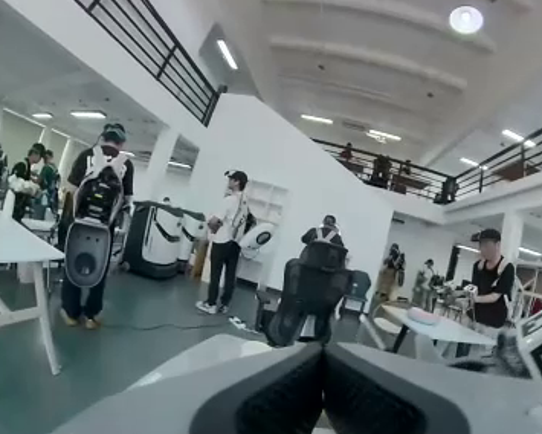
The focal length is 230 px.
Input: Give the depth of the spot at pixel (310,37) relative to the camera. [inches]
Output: 215.8 in
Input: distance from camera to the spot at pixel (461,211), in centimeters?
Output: 408.0 cm
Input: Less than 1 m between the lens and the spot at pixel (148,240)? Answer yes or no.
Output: no
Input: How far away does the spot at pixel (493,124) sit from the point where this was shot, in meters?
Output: 4.368 m
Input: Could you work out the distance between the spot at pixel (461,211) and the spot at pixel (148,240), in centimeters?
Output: 610.2 cm
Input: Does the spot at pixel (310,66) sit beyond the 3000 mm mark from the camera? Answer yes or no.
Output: yes
